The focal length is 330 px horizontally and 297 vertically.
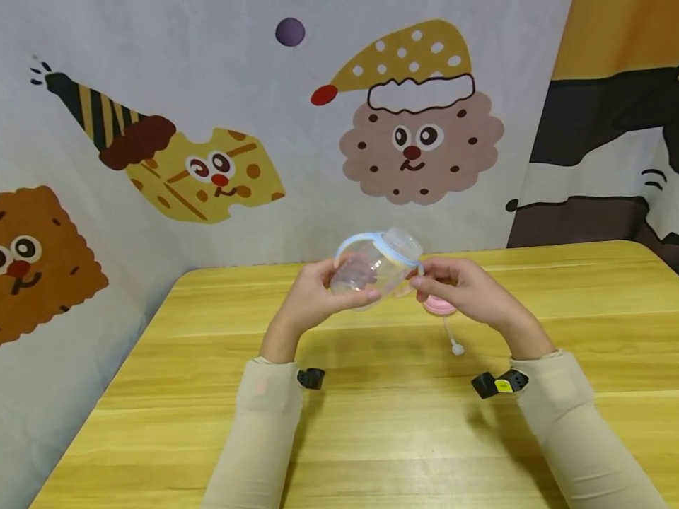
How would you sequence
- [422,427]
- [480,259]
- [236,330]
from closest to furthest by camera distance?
[422,427]
[236,330]
[480,259]

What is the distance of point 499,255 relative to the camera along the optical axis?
27.21 inches

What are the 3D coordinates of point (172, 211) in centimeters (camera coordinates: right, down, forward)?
(-32.0, -9.2, 66.9)

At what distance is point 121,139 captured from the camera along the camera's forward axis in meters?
0.563

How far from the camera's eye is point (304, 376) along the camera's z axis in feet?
1.358

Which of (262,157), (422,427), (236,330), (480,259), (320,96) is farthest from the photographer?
(480,259)

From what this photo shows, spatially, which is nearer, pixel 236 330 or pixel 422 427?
pixel 422 427

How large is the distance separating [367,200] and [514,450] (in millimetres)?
481

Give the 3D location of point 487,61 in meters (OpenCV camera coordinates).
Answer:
(0.207, -0.298, 0.446)

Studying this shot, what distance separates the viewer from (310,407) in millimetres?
487

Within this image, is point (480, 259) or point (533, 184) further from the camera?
point (480, 259)

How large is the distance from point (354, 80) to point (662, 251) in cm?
69.6

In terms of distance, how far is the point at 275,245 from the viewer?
72.1 centimetres

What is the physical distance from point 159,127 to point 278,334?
1.352 feet

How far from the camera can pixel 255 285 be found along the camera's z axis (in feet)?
2.389

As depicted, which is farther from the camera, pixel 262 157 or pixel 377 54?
pixel 262 157

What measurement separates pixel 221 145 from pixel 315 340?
1.278 feet

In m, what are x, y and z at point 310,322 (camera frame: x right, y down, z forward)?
(-0.034, 0.091, 0.406)

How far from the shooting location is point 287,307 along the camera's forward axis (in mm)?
416

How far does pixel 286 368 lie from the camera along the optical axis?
39.1 centimetres

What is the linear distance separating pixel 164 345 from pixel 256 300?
6.89 inches

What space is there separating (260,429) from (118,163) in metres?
0.523

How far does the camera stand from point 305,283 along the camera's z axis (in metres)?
0.416
